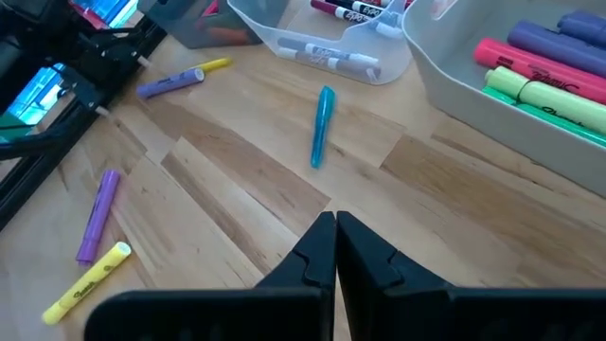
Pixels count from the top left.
For this image, determine the depth of the teal marker located at (322, 128). (Unit: centimeters) Number only.
Answer:
29.5
Hey, which is nearer the camera, the spot at pixel (286, 103) or the spot at pixel (577, 264)?
Answer:
spot at pixel (577, 264)
what is distance of the spot at pixel (80, 312) to the camera
(Unit: centimeters) Number only.
Answer:
34.1
Tell me the distance between the teal marker located at (322, 128) and the spot at pixel (536, 64). (Unit: centimeters) Number only.
Answer:
17.2
how far between the spot at pixel (306, 110) and the spot at pixel (80, 312)
(Unit: centimeters) Number only.
Answer:
33.7
What's the distance to the spot at pixel (306, 110) from the camera position, in centimeters? Number only.
Answer:
32.2
What distance separates the spot at pixel (577, 264) from the spot at pixel (308, 188), in centimeters? Number only.
Answer:
19.3
Which is the closer of the two, the spot at pixel (207, 265) or the spot at pixel (536, 64)?
Answer:
spot at pixel (536, 64)
